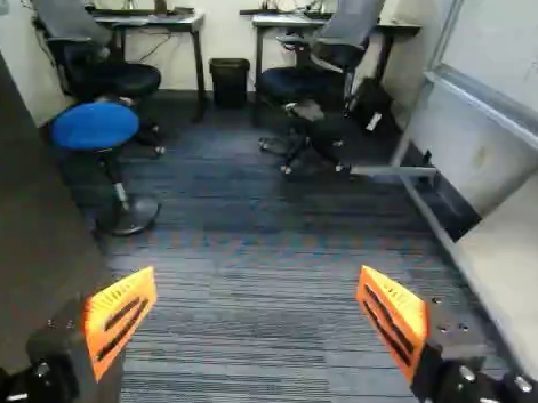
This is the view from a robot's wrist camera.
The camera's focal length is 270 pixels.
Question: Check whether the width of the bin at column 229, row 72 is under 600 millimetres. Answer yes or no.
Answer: yes

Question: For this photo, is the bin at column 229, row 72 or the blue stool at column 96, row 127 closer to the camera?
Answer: blue stool

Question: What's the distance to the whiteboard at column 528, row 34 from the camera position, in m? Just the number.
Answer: 0.861

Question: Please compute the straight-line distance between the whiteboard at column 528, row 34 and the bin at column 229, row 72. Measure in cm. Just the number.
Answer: 204.4

